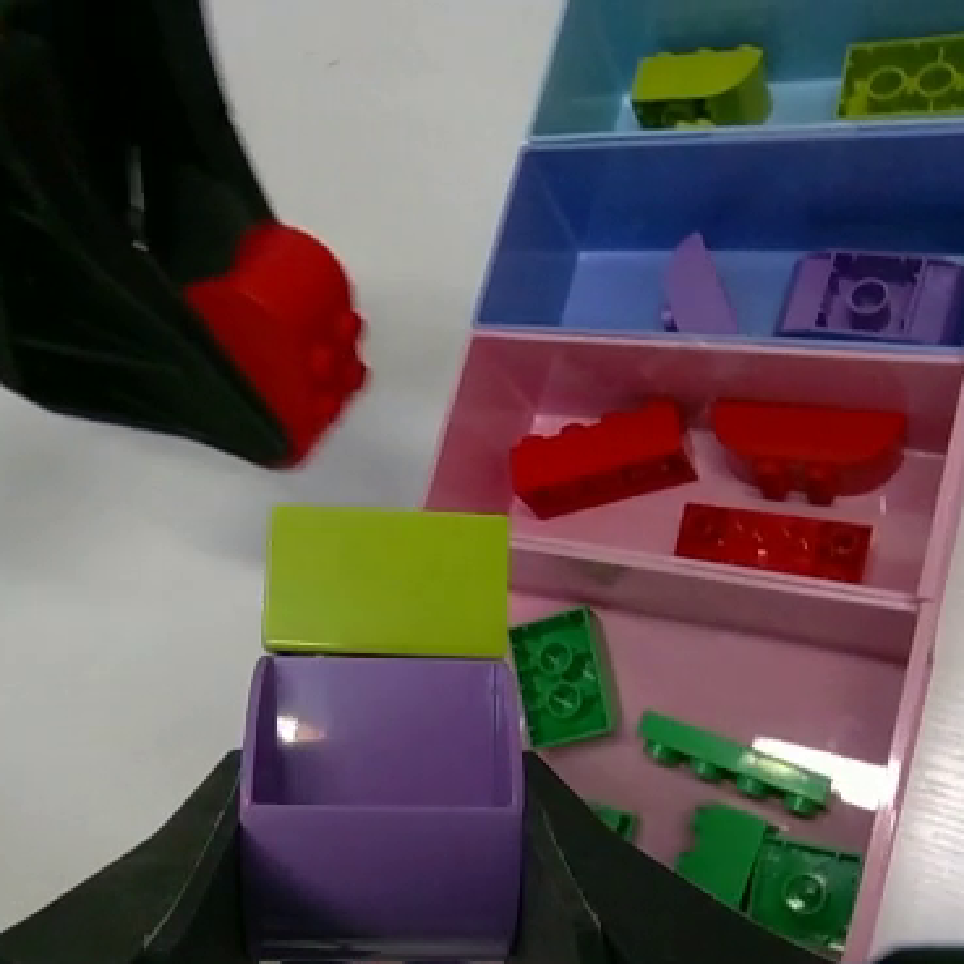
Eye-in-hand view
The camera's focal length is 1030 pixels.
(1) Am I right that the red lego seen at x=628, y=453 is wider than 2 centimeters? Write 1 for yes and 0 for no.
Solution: 1
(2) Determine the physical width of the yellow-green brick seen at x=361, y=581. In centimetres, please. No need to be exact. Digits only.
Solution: 2
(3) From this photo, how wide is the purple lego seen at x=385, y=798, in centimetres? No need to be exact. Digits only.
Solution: 3
